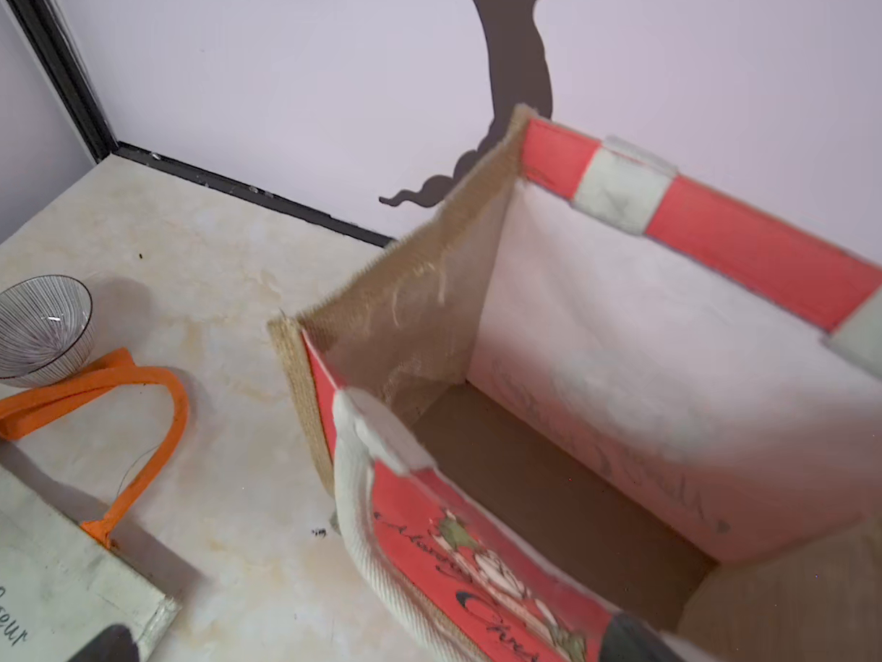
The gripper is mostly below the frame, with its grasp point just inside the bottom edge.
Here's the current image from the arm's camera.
Prompt: So how far away from us is the canvas bag at column 6, row 558 in this picture? Roughly is fine. Use a full sentence.
Response: From the look of it, the canvas bag at column 6, row 558 is 38 centimetres from the camera.

Prompt: can u tell if the canvas bag at column 6, row 558 is left or right of gripper
Use a full sentence.
Response: For alignment with the canvas bag at column 6, row 558, the direction of travel is left.

